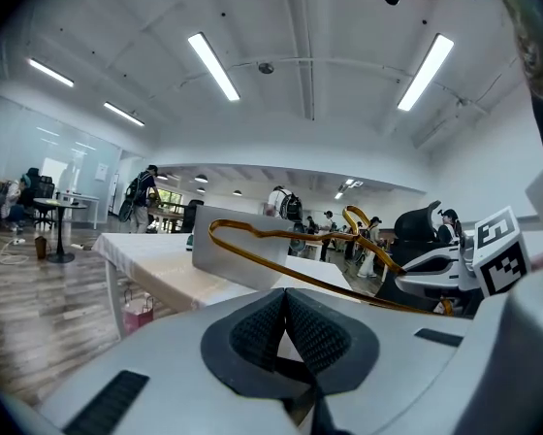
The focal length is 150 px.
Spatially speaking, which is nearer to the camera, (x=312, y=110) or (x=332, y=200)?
(x=312, y=110)

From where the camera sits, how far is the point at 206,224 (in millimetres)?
555

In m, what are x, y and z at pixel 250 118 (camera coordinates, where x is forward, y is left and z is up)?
(3.602, 0.610, 2.705)

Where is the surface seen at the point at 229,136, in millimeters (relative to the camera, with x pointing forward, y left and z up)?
(3793, 1215, 2277)

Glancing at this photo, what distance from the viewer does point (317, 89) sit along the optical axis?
231.6 cm

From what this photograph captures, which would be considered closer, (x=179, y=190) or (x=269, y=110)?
(x=269, y=110)

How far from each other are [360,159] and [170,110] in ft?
19.29

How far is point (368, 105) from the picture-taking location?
7.678 ft

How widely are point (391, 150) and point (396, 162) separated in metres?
0.32

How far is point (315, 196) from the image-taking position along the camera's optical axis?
564.3 centimetres

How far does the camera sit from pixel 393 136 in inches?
107.75

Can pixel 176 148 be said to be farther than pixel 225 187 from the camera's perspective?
No

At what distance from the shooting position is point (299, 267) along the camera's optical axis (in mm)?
893

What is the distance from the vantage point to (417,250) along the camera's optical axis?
57.2cm

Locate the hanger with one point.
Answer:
(310, 235)

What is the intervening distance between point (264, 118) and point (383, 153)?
126.22 inches

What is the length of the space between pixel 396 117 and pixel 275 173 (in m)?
4.22

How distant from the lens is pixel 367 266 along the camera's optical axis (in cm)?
340.0
